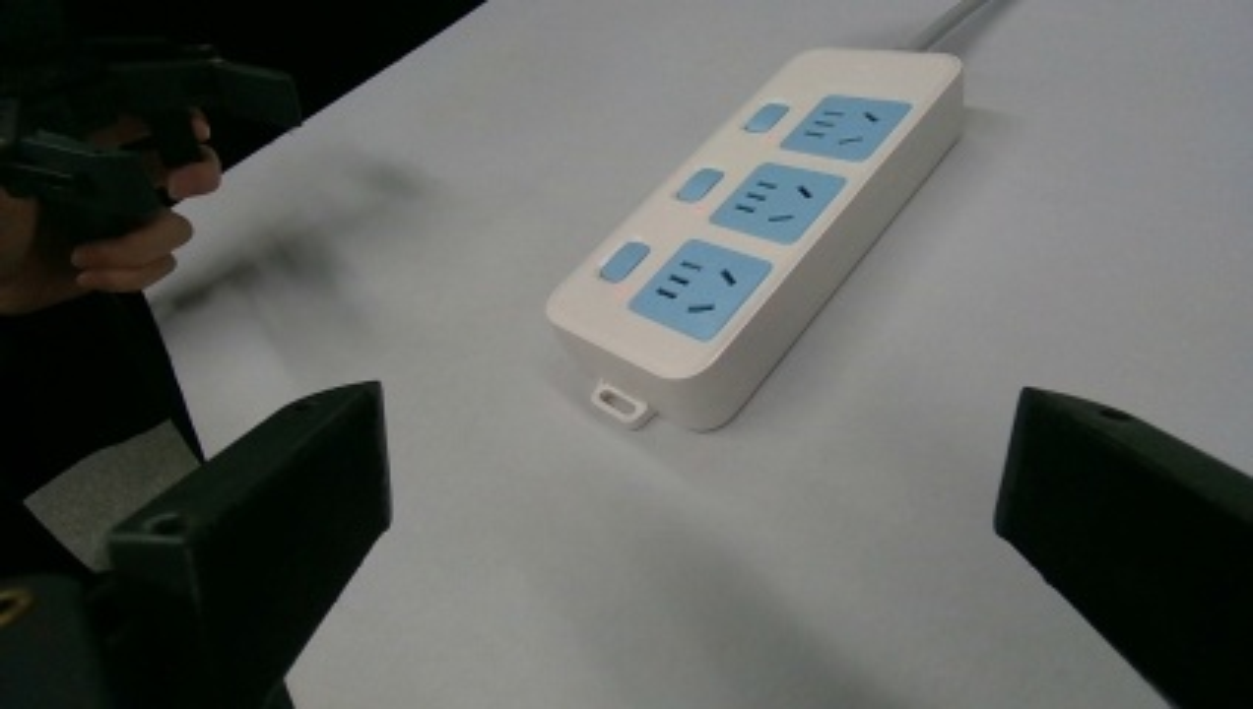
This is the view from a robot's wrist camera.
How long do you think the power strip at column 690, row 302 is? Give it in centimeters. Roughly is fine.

Maybe 18 cm.

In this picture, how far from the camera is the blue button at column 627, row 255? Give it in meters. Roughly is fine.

Looks like 0.22 m.

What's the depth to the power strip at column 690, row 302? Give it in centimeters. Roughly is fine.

Somewhere near 19 cm.

